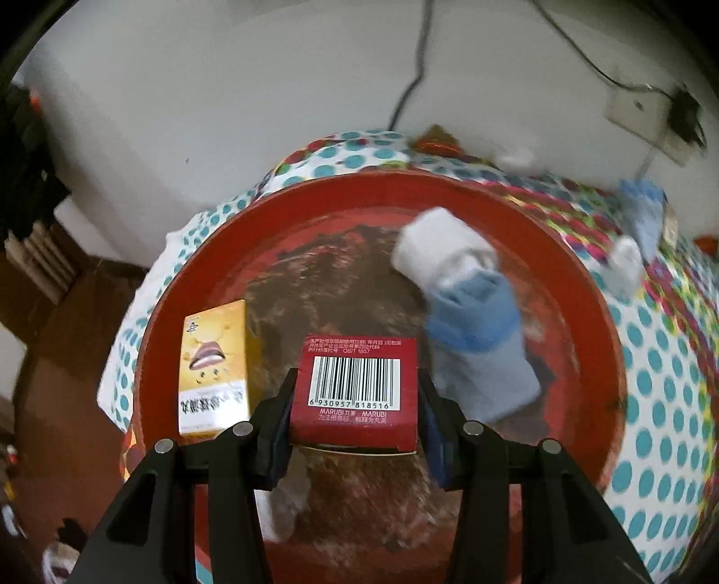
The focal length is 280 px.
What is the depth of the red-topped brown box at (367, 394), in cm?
9.8
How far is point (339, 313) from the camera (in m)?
0.196
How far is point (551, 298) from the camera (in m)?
0.181
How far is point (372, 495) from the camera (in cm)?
12.6
